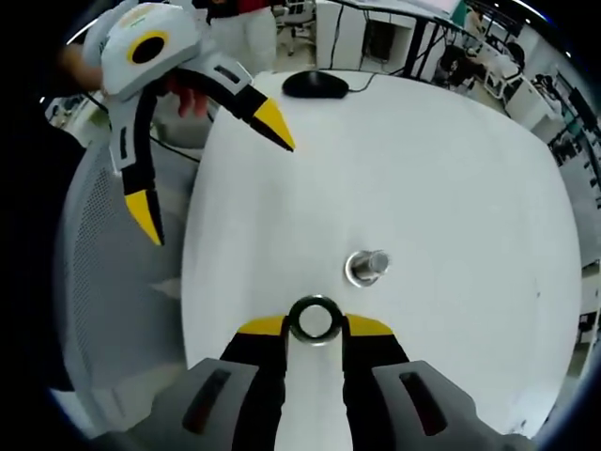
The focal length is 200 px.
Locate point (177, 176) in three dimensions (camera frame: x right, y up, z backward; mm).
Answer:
(-180, 75, -226)

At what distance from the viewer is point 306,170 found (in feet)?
0.79

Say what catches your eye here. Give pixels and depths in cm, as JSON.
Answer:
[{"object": "upright bolt", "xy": [368, 266], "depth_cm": 14.0}]

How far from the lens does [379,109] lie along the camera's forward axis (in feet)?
0.89

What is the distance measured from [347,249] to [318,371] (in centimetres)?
13.7

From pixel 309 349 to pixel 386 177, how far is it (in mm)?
221

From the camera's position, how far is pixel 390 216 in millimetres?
218

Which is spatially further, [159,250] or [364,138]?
[364,138]

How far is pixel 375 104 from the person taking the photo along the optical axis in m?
0.28

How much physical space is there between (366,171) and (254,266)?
0.18 m

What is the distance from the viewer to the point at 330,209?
0.22 metres

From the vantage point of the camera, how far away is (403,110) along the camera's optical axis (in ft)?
0.89

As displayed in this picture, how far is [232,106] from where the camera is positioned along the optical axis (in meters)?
0.13

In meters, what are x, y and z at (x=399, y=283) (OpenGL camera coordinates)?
(0.100, -0.058, -0.195)

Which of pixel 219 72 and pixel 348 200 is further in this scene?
pixel 348 200

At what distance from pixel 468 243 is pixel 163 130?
42.33 inches

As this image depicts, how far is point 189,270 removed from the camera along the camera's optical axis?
0.691 ft

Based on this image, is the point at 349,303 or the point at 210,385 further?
the point at 349,303
